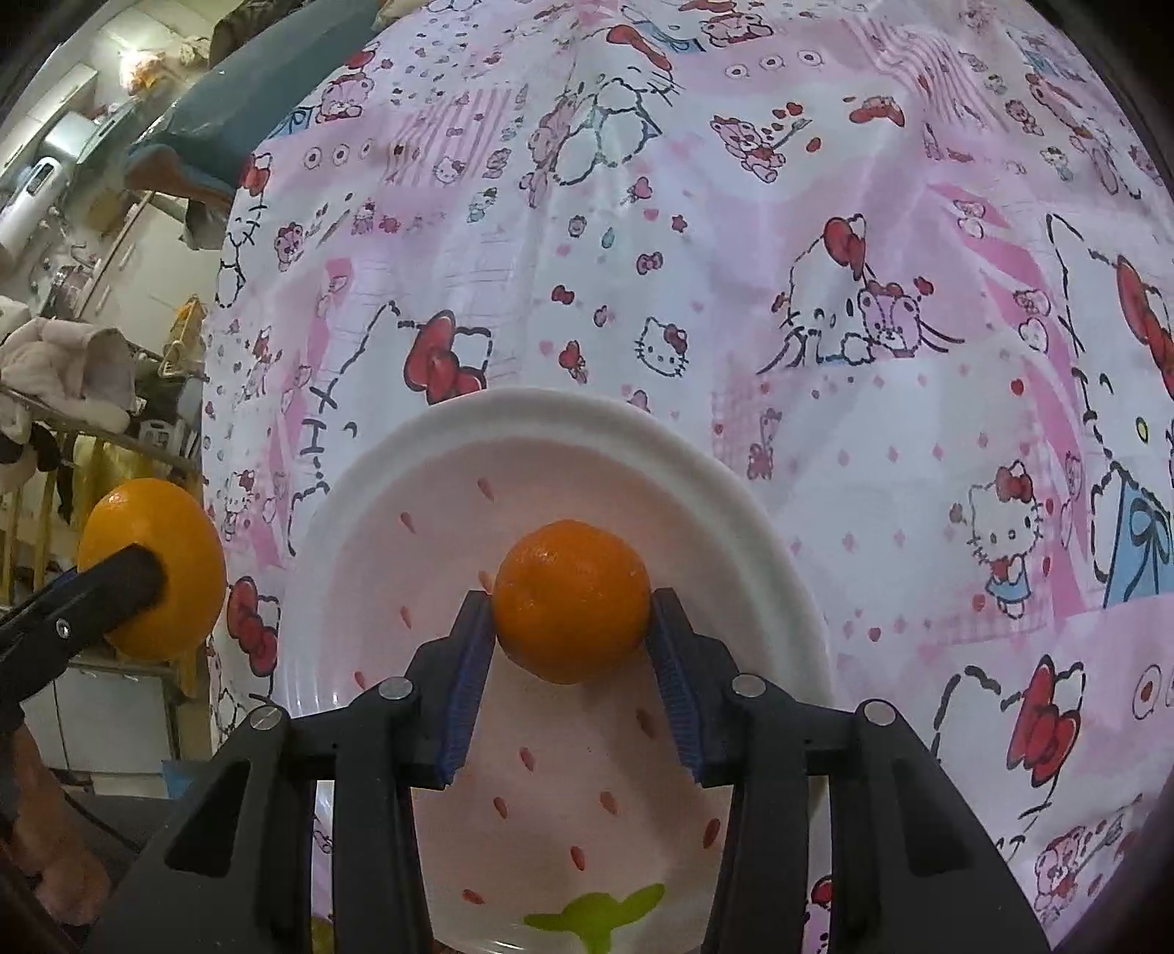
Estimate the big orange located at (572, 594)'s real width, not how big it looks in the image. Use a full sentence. The width across the big orange located at (572, 594) works out to 0.039 meters.
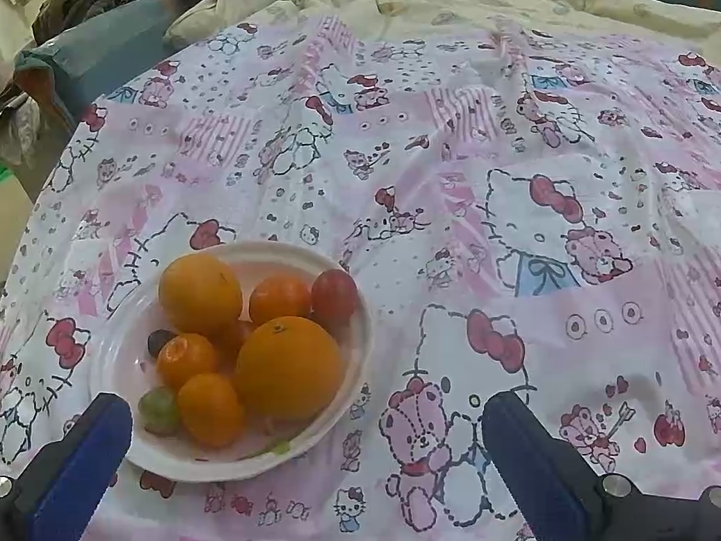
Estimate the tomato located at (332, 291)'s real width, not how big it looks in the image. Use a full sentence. The width across the tomato located at (332, 291) works out to 0.029 meters.
